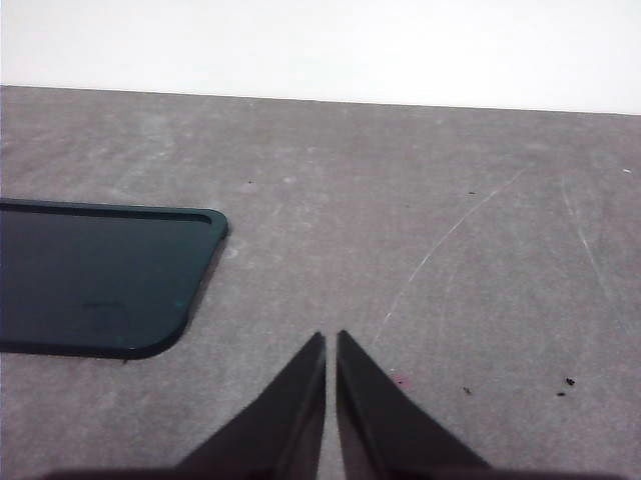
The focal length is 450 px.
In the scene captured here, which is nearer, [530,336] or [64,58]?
[530,336]

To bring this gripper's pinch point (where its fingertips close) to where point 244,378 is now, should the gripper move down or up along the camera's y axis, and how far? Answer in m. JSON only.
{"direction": "down", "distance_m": 0.049}

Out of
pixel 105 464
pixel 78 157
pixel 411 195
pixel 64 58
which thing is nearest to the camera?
pixel 105 464

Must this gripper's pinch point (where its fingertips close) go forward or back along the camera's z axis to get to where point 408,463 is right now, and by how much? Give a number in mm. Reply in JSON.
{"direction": "back", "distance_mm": 56}

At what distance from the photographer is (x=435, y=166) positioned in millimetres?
499

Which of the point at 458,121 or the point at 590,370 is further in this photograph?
the point at 458,121

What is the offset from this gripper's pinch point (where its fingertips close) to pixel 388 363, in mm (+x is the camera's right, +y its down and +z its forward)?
(34, 44, 142)

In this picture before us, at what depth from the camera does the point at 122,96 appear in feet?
2.192

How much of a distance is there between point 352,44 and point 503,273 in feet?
1.426

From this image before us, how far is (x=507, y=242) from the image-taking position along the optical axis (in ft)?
1.237

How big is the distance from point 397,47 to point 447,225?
0.354 metres

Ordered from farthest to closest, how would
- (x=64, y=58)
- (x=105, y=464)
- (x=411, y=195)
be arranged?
(x=64, y=58)
(x=411, y=195)
(x=105, y=464)

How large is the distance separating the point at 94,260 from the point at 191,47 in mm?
434

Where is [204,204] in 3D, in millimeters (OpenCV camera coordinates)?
(-113, -31, 414)

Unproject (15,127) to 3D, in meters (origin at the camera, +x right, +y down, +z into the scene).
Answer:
(-0.384, -0.137, 0.555)

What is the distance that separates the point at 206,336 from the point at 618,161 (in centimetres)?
50.4

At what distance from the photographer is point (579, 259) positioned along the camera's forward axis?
1.185 feet

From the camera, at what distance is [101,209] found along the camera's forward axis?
0.390 meters

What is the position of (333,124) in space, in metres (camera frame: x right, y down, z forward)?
(0.006, -0.153, 0.603)

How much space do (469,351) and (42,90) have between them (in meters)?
0.714

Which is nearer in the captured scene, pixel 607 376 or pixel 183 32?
pixel 607 376

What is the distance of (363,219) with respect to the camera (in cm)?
40.1

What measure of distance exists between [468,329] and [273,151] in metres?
0.317

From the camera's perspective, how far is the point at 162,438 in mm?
222

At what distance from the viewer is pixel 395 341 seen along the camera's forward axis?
11.02 inches

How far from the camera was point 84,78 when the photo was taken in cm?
68.6

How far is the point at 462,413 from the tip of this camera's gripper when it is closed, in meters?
0.149
